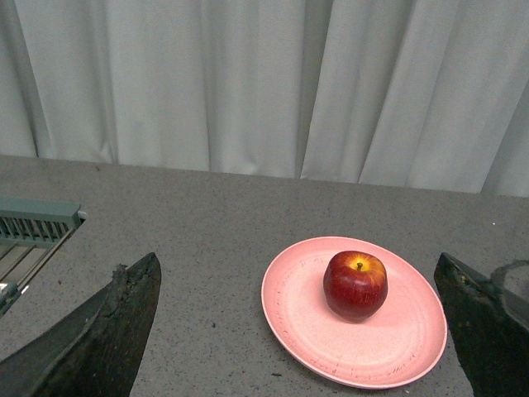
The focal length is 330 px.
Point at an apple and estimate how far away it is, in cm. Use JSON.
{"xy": [355, 284], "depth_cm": 37.4}
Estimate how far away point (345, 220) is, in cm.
60.4
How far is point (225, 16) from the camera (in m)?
0.568
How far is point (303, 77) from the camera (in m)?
0.620
